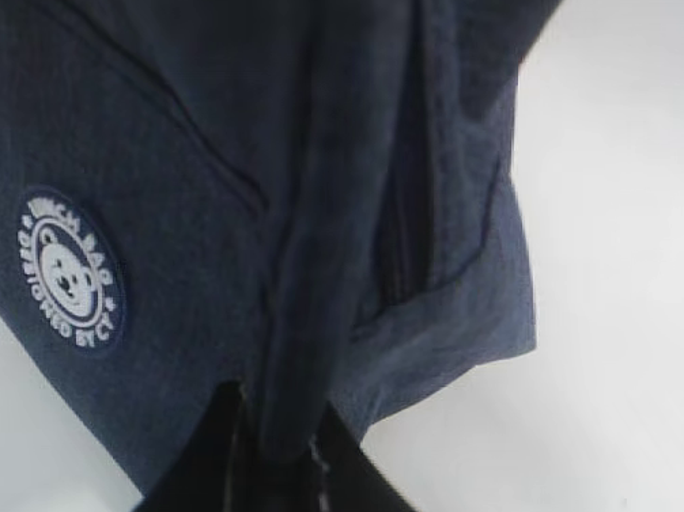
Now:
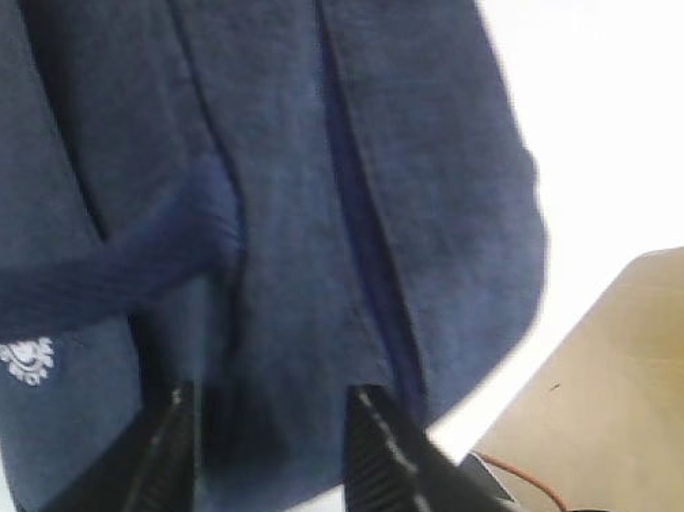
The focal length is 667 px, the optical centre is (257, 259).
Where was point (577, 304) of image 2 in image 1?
out of view
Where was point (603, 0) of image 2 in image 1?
out of view
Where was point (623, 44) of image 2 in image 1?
out of view
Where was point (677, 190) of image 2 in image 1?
out of view
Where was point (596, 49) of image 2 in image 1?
out of view
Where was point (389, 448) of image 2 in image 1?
on the gripper
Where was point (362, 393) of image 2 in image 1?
on the gripper
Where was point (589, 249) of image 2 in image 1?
out of view
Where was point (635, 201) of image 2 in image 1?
out of view
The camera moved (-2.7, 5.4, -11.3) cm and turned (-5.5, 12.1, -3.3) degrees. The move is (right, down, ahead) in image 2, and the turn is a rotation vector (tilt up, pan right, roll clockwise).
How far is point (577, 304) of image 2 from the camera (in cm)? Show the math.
Match in image 1: out of view, so can't triangulate
Depth by eye ≈ 38.9 cm
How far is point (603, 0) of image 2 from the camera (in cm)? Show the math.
Match in image 1: out of view, so can't triangulate
Depth by eye ≈ 44.7 cm
